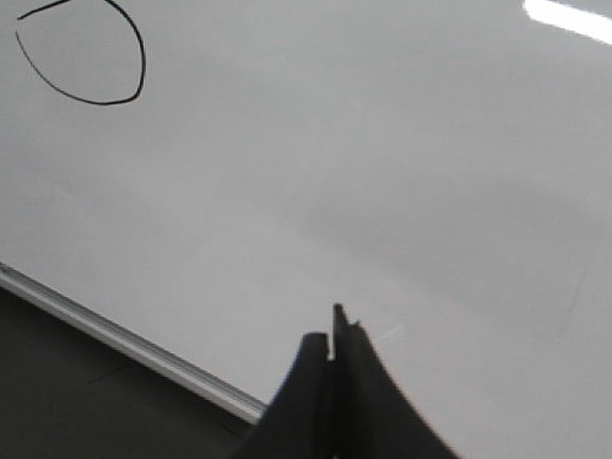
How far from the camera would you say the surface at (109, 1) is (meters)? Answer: Looks like 0.371 meters.
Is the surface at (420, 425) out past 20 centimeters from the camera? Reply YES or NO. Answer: NO
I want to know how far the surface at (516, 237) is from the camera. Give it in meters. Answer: Estimated at 0.311 meters.
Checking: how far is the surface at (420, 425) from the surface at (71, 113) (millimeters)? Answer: Approximately 376 millimeters.
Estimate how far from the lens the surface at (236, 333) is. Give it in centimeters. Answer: The surface at (236, 333) sits about 39.7 centimeters away.
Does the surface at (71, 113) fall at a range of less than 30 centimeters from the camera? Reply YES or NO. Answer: NO
